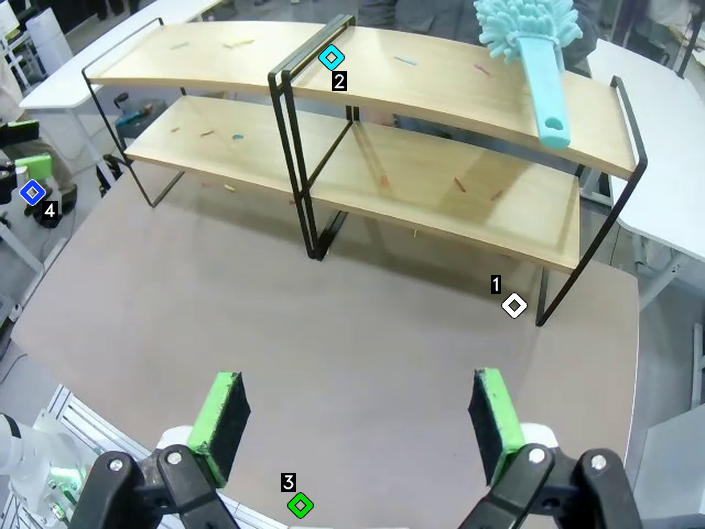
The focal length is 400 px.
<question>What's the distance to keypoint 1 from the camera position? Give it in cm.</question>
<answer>62.6</answer>
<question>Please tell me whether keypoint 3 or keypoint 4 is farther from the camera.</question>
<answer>keypoint 4</answer>
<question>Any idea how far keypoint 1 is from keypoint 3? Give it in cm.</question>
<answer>45.5</answer>
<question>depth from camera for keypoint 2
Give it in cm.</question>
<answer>45.1</answer>
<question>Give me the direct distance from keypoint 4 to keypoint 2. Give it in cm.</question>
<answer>282.9</answer>
